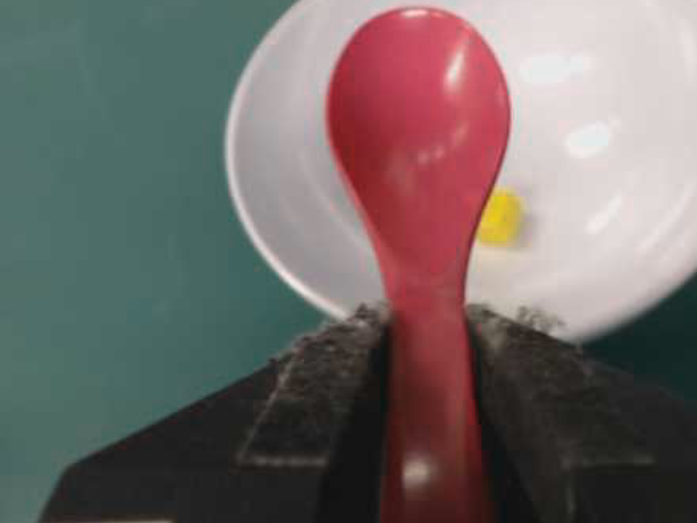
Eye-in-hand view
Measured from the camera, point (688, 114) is 0.333 meters away.
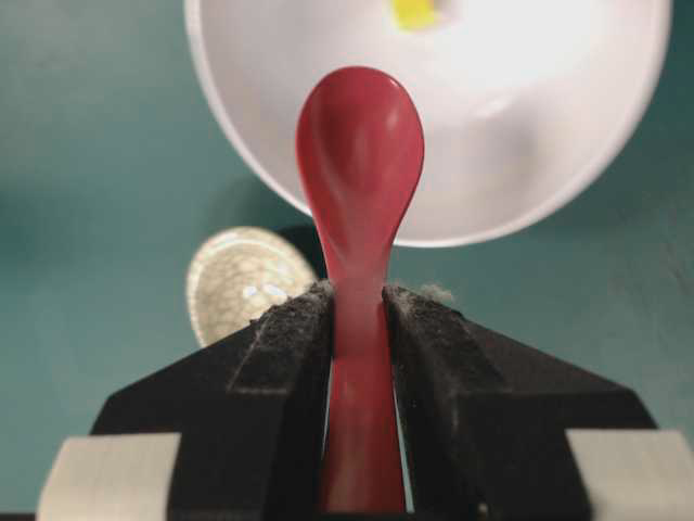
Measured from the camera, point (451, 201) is 0.267 meters away.
